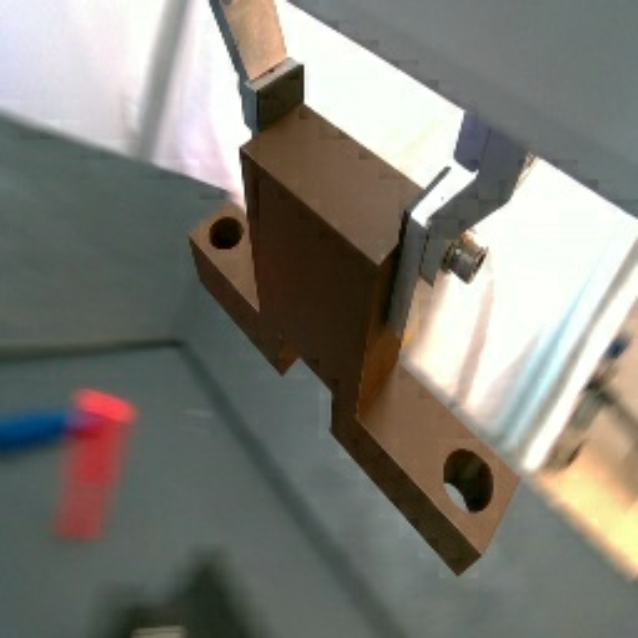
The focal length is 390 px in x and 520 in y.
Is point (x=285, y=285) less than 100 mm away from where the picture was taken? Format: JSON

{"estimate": false}

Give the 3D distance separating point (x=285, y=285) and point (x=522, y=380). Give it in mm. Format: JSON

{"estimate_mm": 459}

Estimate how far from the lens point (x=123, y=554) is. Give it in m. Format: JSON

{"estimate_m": 0.333}

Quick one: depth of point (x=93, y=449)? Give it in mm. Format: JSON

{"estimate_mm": 297}

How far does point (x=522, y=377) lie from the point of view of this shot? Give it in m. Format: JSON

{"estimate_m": 0.509}

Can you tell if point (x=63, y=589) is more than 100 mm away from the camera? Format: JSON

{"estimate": true}

